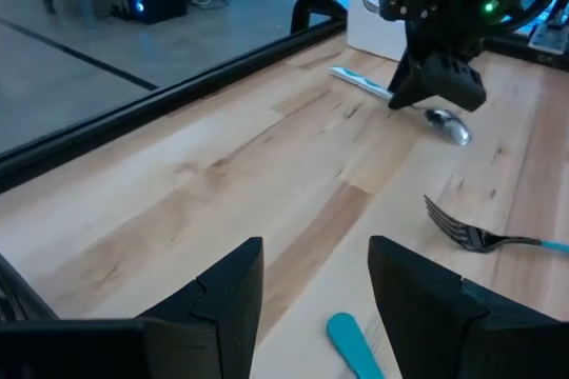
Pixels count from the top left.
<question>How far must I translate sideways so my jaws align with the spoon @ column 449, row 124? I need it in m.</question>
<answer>right by 0.165</answer>
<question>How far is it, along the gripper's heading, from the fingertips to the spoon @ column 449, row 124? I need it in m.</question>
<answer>0.273</answer>
